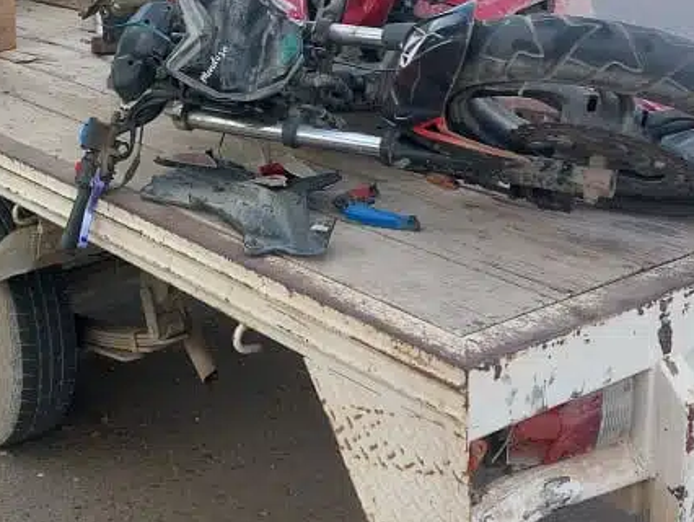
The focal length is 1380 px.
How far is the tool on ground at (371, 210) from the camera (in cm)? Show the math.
Opposite edges: (335, 205), (419, 221)
Real size ≈ 17.9 cm
Apparent size = √((419 - 335)² + (221 - 205)²) = 86 px
Distance = focal length × real size / apparent size = 1380 × 17.9 / 86 = 287.2 cm
